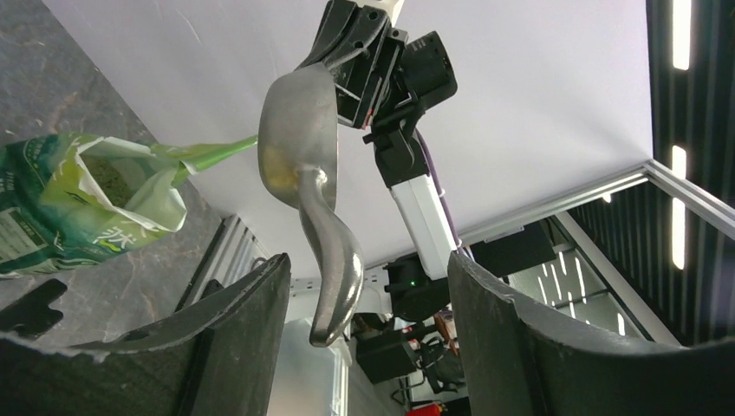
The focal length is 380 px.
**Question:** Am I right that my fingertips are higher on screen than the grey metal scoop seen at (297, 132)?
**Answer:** No.

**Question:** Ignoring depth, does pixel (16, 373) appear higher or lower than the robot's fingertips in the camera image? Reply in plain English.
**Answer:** Pixel (16, 373) is lower in the camera image.

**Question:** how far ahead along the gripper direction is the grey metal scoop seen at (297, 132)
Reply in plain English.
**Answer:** 7.2 cm more.

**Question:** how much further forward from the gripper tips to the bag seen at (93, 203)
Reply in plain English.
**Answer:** About 13.4 cm.

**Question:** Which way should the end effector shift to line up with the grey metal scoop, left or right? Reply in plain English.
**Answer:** Pretty sure it's left.

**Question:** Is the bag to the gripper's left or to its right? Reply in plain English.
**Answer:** Left, I think.

